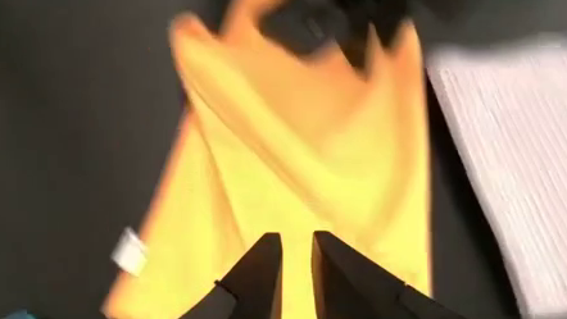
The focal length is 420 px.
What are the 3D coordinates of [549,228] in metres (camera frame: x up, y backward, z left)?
(-0.050, -0.304, -0.188)

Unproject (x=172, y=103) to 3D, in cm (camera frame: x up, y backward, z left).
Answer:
(4.4, -31.9, 8.7)

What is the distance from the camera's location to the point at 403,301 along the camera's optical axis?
0.067 metres

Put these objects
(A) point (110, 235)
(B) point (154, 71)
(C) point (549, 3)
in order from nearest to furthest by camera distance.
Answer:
1. (A) point (110, 235)
2. (B) point (154, 71)
3. (C) point (549, 3)

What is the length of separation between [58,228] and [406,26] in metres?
0.310

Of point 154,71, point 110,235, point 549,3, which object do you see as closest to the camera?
point 110,235

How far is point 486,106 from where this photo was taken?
33.5 centimetres

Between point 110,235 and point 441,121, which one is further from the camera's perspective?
point 441,121

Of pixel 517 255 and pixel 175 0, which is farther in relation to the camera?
pixel 175 0

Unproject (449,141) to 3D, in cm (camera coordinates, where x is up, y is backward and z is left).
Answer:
(1.4, -33.7, -13.0)

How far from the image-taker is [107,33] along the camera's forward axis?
0.336 m

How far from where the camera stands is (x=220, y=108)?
1.032ft

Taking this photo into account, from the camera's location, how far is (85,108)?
0.307m

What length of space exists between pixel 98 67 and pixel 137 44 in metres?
0.038

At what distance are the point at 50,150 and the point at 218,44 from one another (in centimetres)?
15.5

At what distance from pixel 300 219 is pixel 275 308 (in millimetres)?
223

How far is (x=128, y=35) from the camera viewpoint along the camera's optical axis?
0.339 metres

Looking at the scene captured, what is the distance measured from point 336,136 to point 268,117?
54 mm

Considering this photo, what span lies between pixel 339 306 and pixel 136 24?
1.079 feet

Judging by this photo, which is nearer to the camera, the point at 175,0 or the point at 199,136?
the point at 199,136

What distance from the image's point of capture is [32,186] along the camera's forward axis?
278mm

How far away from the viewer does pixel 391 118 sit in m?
0.336

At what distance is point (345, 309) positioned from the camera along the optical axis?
0.074m
